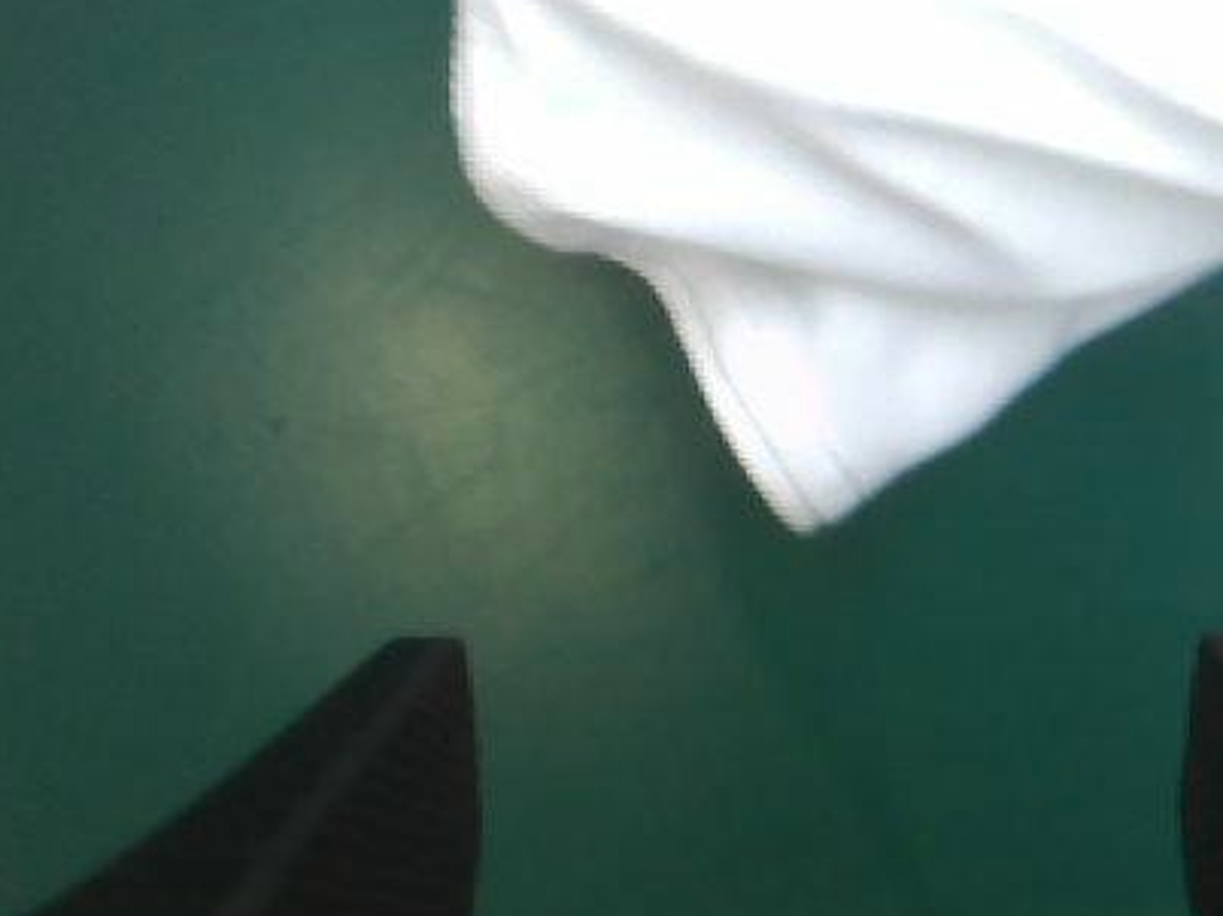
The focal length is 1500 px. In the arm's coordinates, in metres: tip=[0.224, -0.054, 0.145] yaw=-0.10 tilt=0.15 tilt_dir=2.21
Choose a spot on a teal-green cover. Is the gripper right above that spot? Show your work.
Teal-green cover: pixel (144, 301)
Where the gripper would land: (890, 463)
Gap right in the image ≈ -0.093 m
Gap up in the image ≈ 0.022 m
Image right, in the arm's axes = (cos(yaw), sin(yaw)) = (cos(-0.10), sin(-0.10)) = (0.995, -0.100)
Image up, in the arm's axes = (-sin(yaw), cos(yaw)) = (0.100, 0.995)
Move = gap right · image right + gap up · image up = -0.093 · (0.995, -0.100) + 0.022 · (0.100, 0.995) = (-0.090, 0.031) m
Target = tip + move = (0.224, -0.054) + (-0.090, 0.031) = (0.134, -0.023) m
Distance to move = √((-0.090)² + 0.031²) = 0.095 m
Lined up (within 0.02 m)? 0.095 ≥ 0.02, so no
